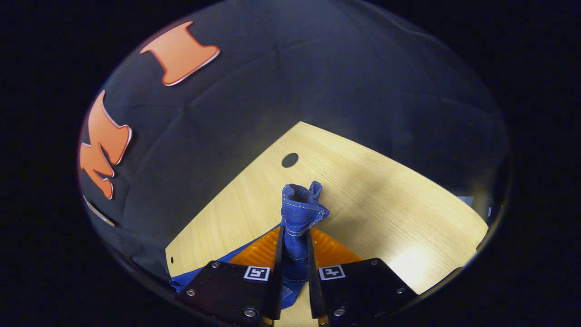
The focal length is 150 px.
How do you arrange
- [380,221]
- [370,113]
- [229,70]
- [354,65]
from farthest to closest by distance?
[370,113]
[354,65]
[229,70]
[380,221]

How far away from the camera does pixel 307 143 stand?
0.401m

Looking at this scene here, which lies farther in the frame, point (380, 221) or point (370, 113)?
point (370, 113)

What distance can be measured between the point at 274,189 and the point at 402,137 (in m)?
0.579

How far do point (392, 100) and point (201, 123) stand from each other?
0.612m

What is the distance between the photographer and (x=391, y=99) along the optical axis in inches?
14.71

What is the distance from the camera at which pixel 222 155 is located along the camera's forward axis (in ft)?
1.247

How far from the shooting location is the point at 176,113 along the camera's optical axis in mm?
231

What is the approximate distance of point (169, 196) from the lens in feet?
1.088

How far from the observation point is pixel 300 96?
402 mm

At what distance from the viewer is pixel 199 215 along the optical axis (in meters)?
0.440

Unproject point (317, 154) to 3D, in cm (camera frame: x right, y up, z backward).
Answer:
(6.3, 3.8, -35.1)

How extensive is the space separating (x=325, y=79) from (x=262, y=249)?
50.1cm

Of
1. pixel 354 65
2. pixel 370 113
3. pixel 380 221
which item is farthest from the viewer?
pixel 370 113

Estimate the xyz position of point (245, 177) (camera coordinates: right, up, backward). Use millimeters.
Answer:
(-142, -33, -436)

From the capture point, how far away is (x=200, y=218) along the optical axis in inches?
16.67

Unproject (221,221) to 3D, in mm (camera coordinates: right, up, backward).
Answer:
(-198, -174, -353)

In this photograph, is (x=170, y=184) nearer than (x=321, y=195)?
No

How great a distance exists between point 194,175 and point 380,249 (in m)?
0.475

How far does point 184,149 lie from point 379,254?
468 mm

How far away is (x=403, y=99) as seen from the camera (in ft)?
1.174

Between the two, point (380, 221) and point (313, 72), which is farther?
point (313, 72)

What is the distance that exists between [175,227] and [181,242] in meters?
0.078
